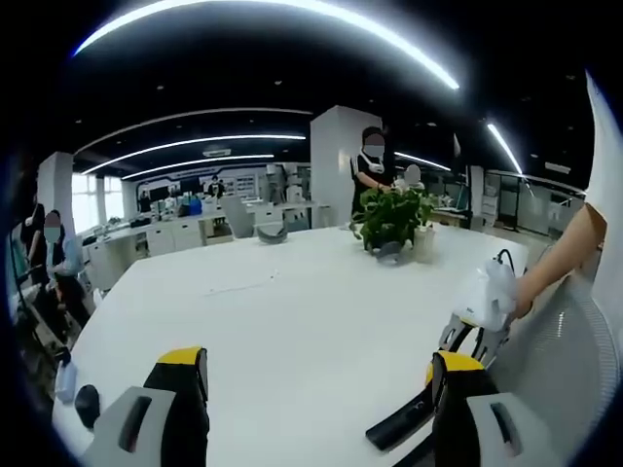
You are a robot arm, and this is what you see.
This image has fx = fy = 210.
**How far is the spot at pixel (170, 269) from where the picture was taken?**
69.6 centimeters.

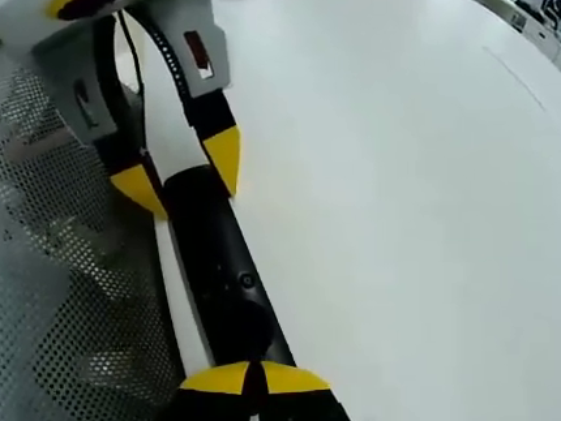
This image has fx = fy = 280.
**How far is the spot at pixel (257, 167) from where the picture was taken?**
19.4 centimeters.

